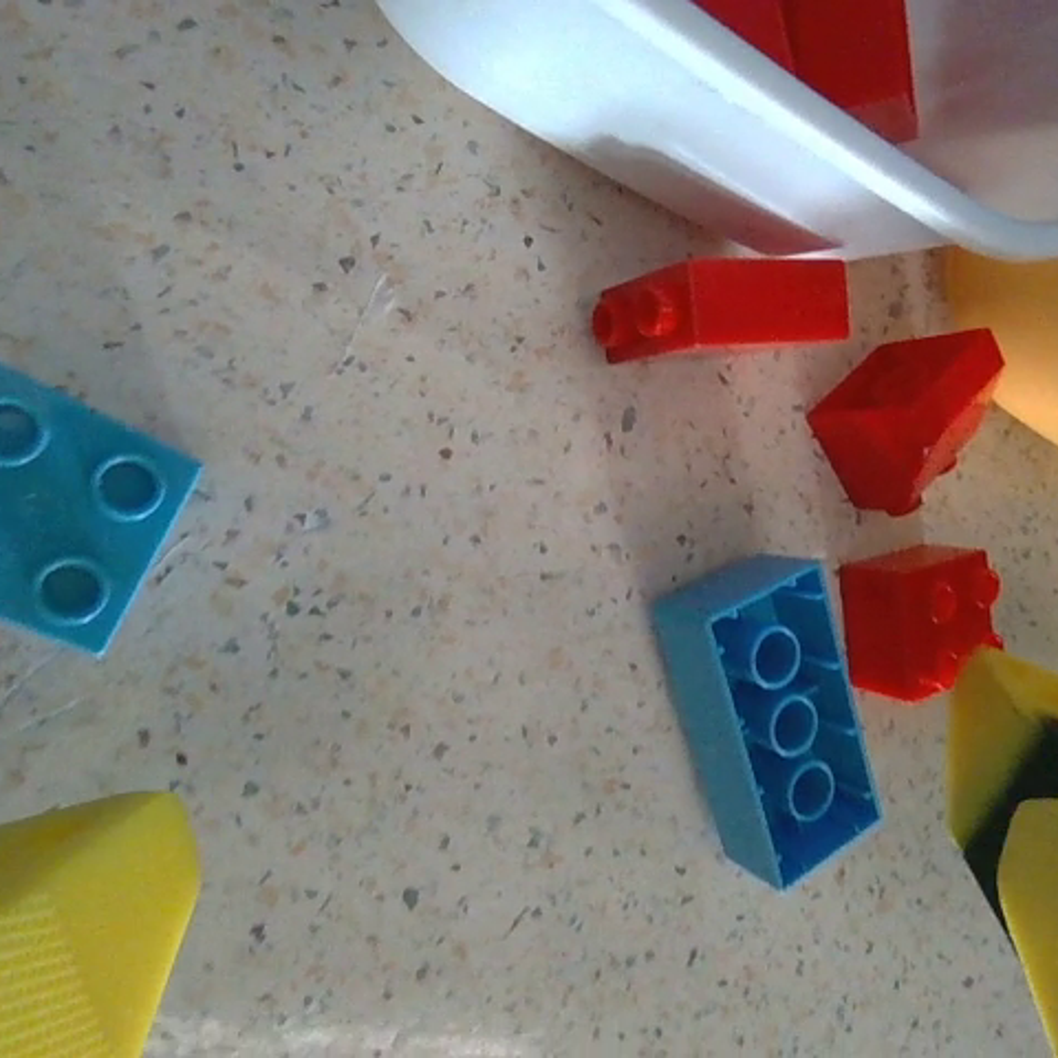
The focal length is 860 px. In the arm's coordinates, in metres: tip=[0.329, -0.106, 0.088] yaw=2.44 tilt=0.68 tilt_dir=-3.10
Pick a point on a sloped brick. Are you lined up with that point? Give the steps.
Sloped brick: pixel (904, 415)
Where the gripper would land if lowered straight down: (386, 698)
Error right in the picture ≈ 0.103 m
Error up in the picture ≈ 0.055 m
Picture right, in the arm's axes = (cos(yaw), sin(yaw)) = (cos(2.44), sin(2.44)) = (-0.764, 0.645)
Picture up, in the arm's axes = (-sin(yaw), cos(yaw)) = (-0.645, -0.764)
Move = error right × picture right + error up × picture up = 0.103 × (-0.764, 0.645) + 0.055 × (-0.645, -0.764) = (-0.114, 0.024) m
Goal = tip + move = (0.329, -0.106) + (-0.114, 0.024) = (0.215, -0.082) m
Distance to move = √((-0.114)² + 0.024²) = 0.116 m
Lined up (within 0.02 m)? 0.116 ≥ 0.02, so no
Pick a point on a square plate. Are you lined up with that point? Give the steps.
Square plate: pixel (34, 503)
Where the gripper would land if lowered straight down: (386, 698)
Error right in the picture ≈ -0.054 m
Error up in the picture ≈ 0.037 m
Picture right, in the arm's axes = (cos(yaw), sin(yaw)) = (cos(2.44), sin(2.44)) = (-0.764, 0.645)
Picture up, in the arm's axes = (-sin(yaw), cos(yaw)) = (-0.645, -0.764)
Move = error right × picture right + error up × picture up = -0.054 × (-0.764, 0.645) + 0.037 × (-0.645, -0.764) = (0.017, -0.063) m
Goal = tip + move = (0.329, -0.106) + (0.017, -0.063) = (0.346, -0.169) m
Distance to move = √(0.017² + (-0.063)²) = 0.065 m
Lined up (within 0.02 m)? 0.065 ≥ 0.02, so no
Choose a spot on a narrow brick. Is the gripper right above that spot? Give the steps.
Narrow brick: pixel (721, 307)
Where the gripper would land if lowered straight down: (386, 698)
Error right in the picture ≈ 0.051 m
Error up in the picture ≈ 0.072 m
Picture right, in the arm's axes = (cos(yaw), sin(yaw)) = (cos(2.44), sin(2.44)) = (-0.764, 0.645)
Picture up, in the arm's axes = (-sin(yaw), cos(yaw)) = (-0.645, -0.764)
Move = error right × picture right + error up × picture up = 0.051 × (-0.764, 0.645) + 0.072 × (-0.645, -0.764) = (-0.085, -0.022) m
Goal = tip + move = (0.329, -0.106) + (-0.085, -0.022) = (0.244, -0.128) m
Distance to move = √((-0.085)² + (-0.022)²) = 0.088 m
Lined up (within 0.02 m)? 0.088 ≥ 0.02, so no
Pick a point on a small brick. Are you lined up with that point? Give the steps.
Small brick: pixel (920, 618)
Where the gripper would land if lowered straight down: (386, 698)
Error right in the picture ≈ 0.119 m
Error up in the picture ≈ 0.011 m
Picture right, in the arm's axes = (cos(yaw), sin(yaw)) = (cos(2.44), sin(2.44)) = (-0.764, 0.645)
Picture up, in the arm's axes = (-sin(yaw), cos(yaw)) = (-0.645, -0.764)
Move = error right × picture right + error up × picture up = 0.119 × (-0.764, 0.645) + 0.011 × (-0.645, -0.764) = (-0.098, 0.068) m
Goal = tip + move = (0.329, -0.106) + (-0.098, 0.068) = (0.231, -0.038) m
Distance to move = √((-0.098)² + 0.068²) = 0.119 m
Lined up (within 0.02 m)? 0.119 ≥ 0.02, so no
